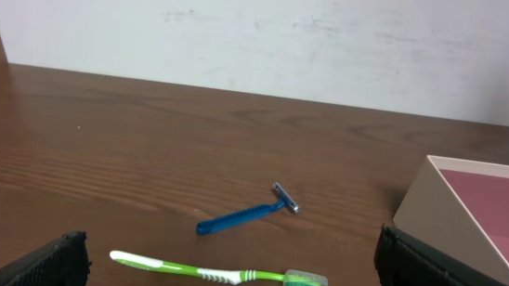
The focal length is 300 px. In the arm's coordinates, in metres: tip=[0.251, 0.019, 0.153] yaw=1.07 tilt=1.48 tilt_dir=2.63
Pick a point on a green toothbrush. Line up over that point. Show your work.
Green toothbrush: pixel (204, 272)
Where the gripper would land: below the picture
Gap right in the picture ~ 0.000 m
Gap up in the picture ~ 0.097 m
Picture right, in the arm's axes = (cos(yaw), sin(yaw)) = (cos(1.07), sin(1.07)) = (0.480, 0.877)
Picture up, in the arm's axes = (-sin(yaw), cos(yaw)) = (-0.877, 0.480)
Move = gap right * picture right + gap up * picture up = 0.000 * (0.480, 0.877) + 0.097 * (-0.877, 0.480) = (-0.085, 0.047) m
Goal = tip + move = (0.251, 0.019) + (-0.085, 0.047) = (0.166, 0.066) m
Distance to move = sqrt((-0.085)**2 + 0.047**2) = 0.097 m
Lined up to begin with (within 0.02 m)? 0.097 >= 0.02, so no
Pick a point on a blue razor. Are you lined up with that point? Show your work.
Blue razor: pixel (246, 214)
Where the gripper would land: below the picture
Gap right in the picture ~ 0.041 m
Gap up in the picture ~ 0.172 m
Picture right, in the arm's axes = (cos(yaw), sin(yaw)) = (cos(1.07), sin(1.07)) = (0.480, 0.877)
Picture up, in the arm's axes = (-sin(yaw), cos(yaw)) = (-0.877, 0.480)
Move = gap right * picture right + gap up * picture up = 0.041 * (0.480, 0.877) + 0.172 * (-0.877, 0.480) = (-0.131, 0.119) m
Goal = tip + move = (0.251, 0.019) + (-0.131, 0.119) = (0.120, 0.138) m
Distance to move = sqrt((-0.131)**2 + 0.119**2) = 0.177 m
Lined up (within 0.02 m)? 0.177 >= 0.02, so no
